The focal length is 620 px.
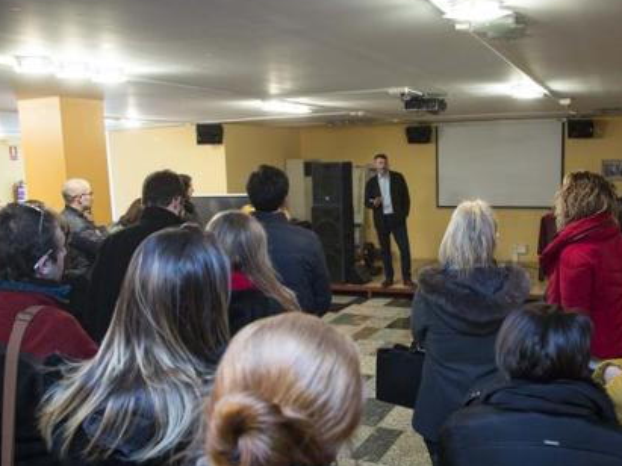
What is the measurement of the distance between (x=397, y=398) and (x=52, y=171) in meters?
3.69

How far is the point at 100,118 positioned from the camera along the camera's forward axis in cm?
539

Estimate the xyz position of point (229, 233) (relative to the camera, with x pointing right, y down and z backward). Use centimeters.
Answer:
(-27, 0, -212)

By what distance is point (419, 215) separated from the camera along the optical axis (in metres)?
9.62

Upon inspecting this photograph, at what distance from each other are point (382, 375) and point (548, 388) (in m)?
1.25

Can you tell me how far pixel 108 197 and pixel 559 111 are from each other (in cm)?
547

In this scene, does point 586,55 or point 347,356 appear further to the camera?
point 586,55

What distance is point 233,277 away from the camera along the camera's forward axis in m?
2.01

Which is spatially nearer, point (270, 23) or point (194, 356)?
point (194, 356)

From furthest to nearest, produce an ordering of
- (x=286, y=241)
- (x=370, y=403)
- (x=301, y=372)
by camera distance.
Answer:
(x=370, y=403)
(x=286, y=241)
(x=301, y=372)

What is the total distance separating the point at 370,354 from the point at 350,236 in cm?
281

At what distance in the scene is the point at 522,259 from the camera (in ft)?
29.3

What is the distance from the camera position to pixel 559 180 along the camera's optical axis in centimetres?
861

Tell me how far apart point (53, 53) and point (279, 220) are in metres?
1.76

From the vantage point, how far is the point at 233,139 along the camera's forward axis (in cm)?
891

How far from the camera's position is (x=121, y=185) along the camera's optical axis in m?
9.82

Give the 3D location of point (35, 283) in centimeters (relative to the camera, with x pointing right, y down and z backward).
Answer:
(-69, 13, -161)

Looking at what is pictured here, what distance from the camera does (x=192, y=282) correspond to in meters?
1.26

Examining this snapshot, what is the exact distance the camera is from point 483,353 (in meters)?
1.99

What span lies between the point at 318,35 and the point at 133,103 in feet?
11.4

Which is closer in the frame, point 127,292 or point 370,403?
point 127,292

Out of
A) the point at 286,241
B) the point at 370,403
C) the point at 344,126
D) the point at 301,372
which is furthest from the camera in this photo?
the point at 344,126

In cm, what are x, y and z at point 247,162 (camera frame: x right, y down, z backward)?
(-92, -103, -920)
